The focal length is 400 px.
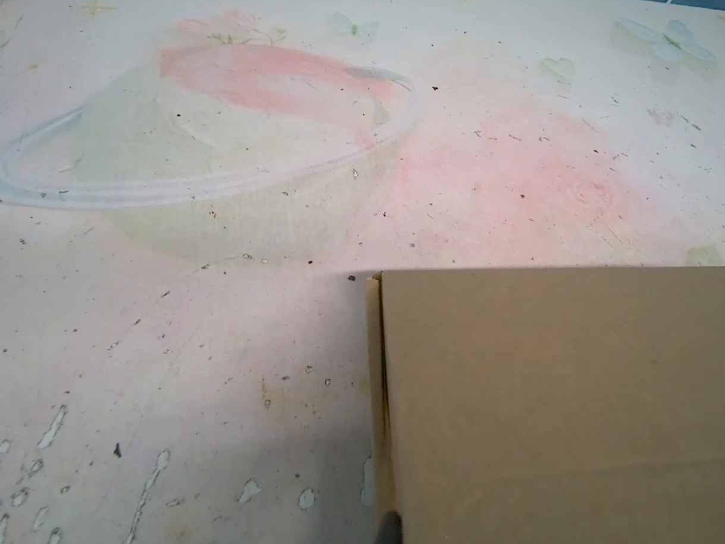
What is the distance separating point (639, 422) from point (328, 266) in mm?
169

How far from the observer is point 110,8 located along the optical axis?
343mm

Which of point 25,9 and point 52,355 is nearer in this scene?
point 52,355

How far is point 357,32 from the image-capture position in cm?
37.0

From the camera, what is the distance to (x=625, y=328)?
13.1 cm

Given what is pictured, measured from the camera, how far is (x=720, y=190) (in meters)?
0.312

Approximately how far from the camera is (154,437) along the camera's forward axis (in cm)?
17.8

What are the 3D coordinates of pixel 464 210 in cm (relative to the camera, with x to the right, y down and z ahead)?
(6.9, -3.7, 26.6)

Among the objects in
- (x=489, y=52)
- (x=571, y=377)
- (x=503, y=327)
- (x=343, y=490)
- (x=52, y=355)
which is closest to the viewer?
(x=571, y=377)

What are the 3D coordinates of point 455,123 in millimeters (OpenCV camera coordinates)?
(75, -108, 316)

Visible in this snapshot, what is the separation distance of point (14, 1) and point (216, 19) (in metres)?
0.135

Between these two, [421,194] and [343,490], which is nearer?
[343,490]

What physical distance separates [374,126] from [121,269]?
0.184 meters

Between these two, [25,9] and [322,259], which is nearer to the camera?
[322,259]

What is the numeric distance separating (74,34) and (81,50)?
2.0 cm

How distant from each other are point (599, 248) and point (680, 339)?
0.493ft

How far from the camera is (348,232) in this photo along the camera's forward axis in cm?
24.6

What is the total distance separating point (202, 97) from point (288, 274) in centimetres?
15.2

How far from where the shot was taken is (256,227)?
242mm

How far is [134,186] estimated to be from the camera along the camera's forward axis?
0.820ft

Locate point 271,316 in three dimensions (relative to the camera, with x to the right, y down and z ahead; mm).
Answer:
(-46, 23, 212)

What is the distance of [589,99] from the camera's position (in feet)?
1.185

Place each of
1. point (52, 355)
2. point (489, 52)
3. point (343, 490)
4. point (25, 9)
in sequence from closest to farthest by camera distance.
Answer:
point (343, 490), point (52, 355), point (25, 9), point (489, 52)
